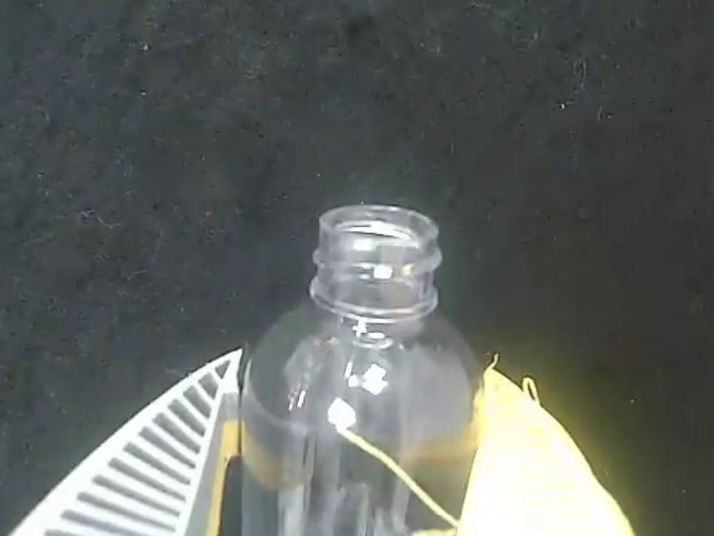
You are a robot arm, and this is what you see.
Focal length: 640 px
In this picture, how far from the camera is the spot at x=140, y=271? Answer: It's 0.18 meters away.
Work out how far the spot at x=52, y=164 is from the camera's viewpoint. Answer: Depth: 0.19 meters.
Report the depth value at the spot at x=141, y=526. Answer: Depth: 0.09 meters.
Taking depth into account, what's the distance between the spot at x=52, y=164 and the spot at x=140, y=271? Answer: Around 0.04 meters.
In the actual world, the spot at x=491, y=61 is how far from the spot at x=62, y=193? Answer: approx 0.14 meters
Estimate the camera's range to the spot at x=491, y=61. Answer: I'd say 0.21 meters.
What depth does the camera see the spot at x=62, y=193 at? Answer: That's 0.18 meters.
